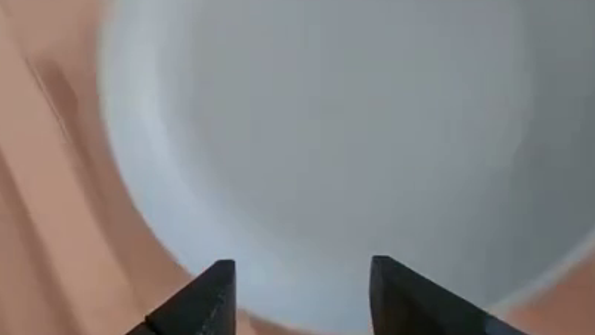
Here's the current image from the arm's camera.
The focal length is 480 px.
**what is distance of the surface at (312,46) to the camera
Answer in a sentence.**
The distance from the camera to the surface at (312,46) comes out to 0.197 m.

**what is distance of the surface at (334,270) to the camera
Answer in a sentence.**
The surface at (334,270) lies at roughly 0.197 m from the camera.

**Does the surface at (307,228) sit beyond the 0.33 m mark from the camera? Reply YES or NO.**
NO.

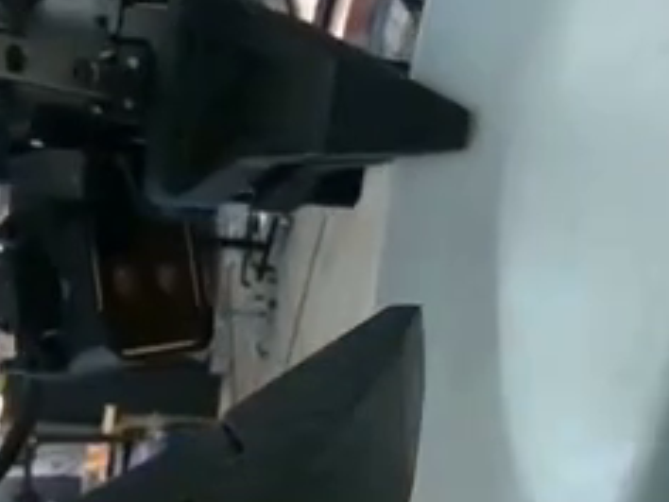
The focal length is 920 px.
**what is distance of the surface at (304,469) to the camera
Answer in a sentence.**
The distance from the camera to the surface at (304,469) comes out to 0.069 m.

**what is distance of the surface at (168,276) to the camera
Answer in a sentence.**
The surface at (168,276) lies at roughly 0.279 m from the camera.

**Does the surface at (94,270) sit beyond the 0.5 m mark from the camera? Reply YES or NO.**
NO.

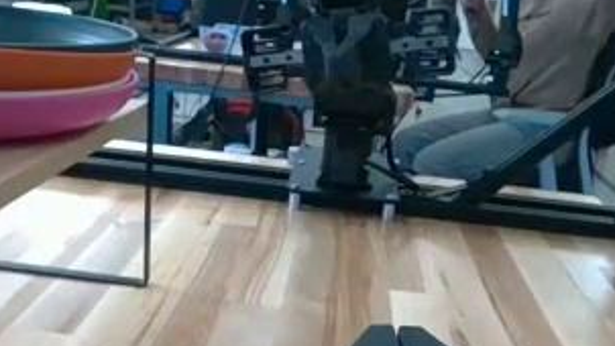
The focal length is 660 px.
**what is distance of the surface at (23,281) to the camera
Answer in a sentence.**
The distance from the camera to the surface at (23,281) comes out to 0.520 m.

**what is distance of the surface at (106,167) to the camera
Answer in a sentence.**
The surface at (106,167) lies at roughly 0.795 m from the camera.

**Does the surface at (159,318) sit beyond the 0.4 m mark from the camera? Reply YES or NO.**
YES.

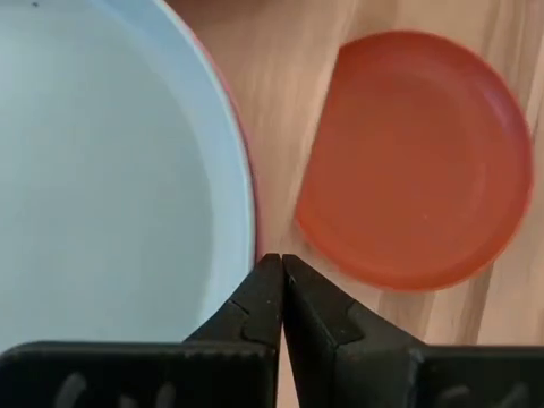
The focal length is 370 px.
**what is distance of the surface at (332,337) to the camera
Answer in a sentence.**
The distance from the camera to the surface at (332,337) comes out to 0.062 m.

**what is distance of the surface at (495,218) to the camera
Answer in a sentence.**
The surface at (495,218) lies at roughly 0.294 m from the camera.

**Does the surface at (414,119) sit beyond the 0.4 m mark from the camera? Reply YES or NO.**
NO.

